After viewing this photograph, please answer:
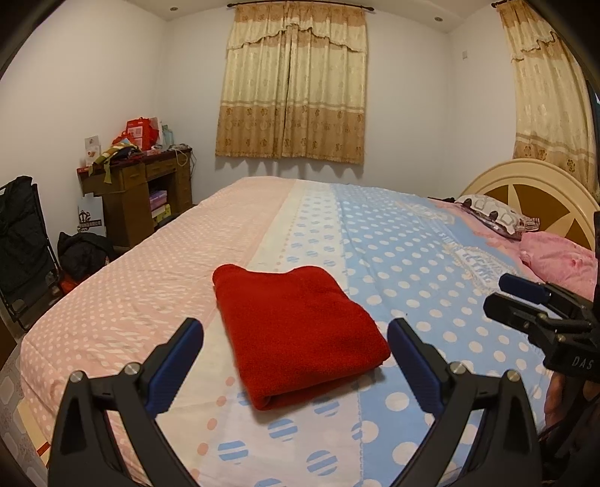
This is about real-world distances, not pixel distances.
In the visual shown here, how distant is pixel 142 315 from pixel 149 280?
11.2cm

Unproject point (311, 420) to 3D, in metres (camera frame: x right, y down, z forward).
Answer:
(0.020, 0.178, 0.199)

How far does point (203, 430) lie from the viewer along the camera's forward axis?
0.574 ft

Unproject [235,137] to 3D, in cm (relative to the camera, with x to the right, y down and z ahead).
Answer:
(-60.1, -122.2, 209.6)

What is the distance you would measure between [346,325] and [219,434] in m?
0.196

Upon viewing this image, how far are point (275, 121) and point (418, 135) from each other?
4.976 feet

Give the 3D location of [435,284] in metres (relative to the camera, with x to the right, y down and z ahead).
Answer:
(0.340, 0.069, 0.469)

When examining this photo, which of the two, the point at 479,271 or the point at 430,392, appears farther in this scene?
the point at 479,271

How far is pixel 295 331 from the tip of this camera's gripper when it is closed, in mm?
140

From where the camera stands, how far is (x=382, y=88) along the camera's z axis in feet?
5.776

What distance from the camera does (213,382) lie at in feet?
0.768

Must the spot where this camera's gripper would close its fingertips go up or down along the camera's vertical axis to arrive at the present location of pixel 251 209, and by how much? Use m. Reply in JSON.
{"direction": "up", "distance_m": 0.205}

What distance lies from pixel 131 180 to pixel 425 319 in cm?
190.5

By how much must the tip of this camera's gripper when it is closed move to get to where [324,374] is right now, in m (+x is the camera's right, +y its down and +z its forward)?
(0.033, 0.091, 0.088)

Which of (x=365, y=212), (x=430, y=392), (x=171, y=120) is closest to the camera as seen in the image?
(x=430, y=392)

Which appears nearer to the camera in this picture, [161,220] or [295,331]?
[295,331]

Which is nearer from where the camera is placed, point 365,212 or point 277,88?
point 365,212

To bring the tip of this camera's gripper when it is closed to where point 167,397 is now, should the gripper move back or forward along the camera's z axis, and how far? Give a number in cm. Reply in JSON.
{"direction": "back", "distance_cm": 6.7}

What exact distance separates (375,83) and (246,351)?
8.383ft

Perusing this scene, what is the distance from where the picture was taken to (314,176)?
7.528ft

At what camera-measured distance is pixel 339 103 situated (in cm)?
185.9

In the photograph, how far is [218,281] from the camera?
372mm

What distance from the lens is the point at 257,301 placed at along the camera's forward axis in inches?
12.19

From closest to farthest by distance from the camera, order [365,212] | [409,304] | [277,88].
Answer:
1. [409,304]
2. [365,212]
3. [277,88]

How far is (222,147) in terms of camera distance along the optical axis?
2146 millimetres

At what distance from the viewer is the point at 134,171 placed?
1.361 meters

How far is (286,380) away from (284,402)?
0.039 meters
